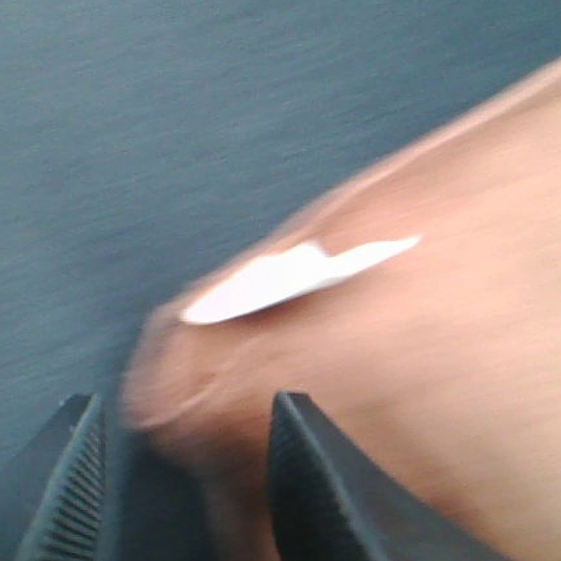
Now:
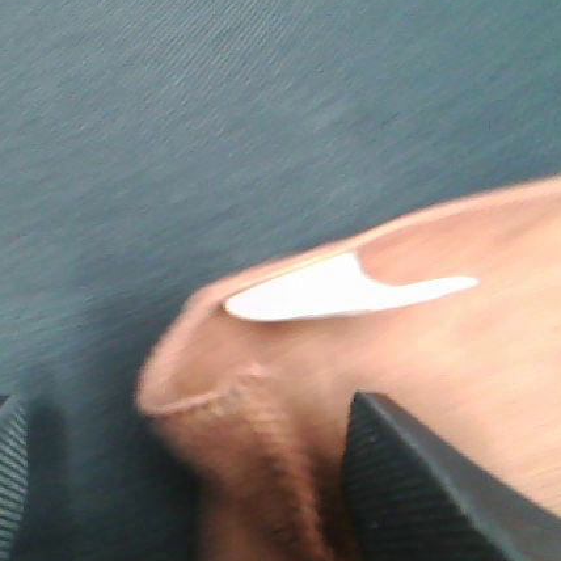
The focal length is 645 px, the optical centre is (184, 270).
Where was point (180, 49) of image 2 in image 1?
[129, 109]
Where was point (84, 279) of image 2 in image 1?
[93, 327]
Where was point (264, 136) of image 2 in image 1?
[218, 159]
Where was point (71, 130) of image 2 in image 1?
[53, 205]
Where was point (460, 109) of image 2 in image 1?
[385, 81]
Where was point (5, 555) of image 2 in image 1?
on the gripper
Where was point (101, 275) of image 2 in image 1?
[106, 319]
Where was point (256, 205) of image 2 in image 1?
[225, 218]
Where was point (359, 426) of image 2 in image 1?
on the gripper
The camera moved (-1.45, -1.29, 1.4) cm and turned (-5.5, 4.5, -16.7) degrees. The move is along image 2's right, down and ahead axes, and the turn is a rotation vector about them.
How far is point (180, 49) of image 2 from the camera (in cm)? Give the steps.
In image 1: (129, 109)
Lens distortion: small
With the camera's turn undone = (129, 109) rotated by (5.5, -4.5, 16.7) degrees = (136, 24)
Parallax in x = 136 − 180 = -44 px
Pixels from centre = 136 − 184 = -48 px
Depth = (focal length × move right − pixels from centre × move ahead) / parallax = (645 × (-1.45) − (-48) × 1.4) / (-44) = (-935.25 − (-67.2)) / (-44) = -868.05 / (-44) = 19.7 cm
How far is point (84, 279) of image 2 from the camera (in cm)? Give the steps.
In image 1: (93, 327)
Lens distortion: small
With the camera's turn undone = (93, 327) rotated by (5.5, -4.5, 16.7) degrees = (38, 230)
Parallax in y = 230 − 279 = -49 px
Pixels from centre = 230 − 270 = -40 px
Depth = (focal length × move down − pixels from centre × move ahead) / parallax = (645 × (-1.29) − (-40) × 1.4) / (-49) = (-832.05 − (-56)) / (-49) = -776.05 / (-49) = 15.8 cm
